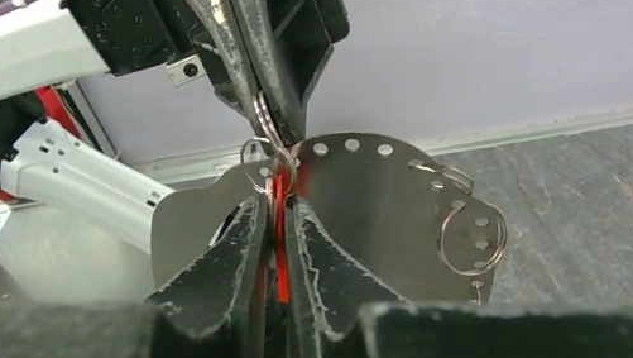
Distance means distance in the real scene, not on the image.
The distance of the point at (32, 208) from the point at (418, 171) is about 82 cm.
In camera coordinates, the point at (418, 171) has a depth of 15 cm.
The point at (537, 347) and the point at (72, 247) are 79 cm apart.
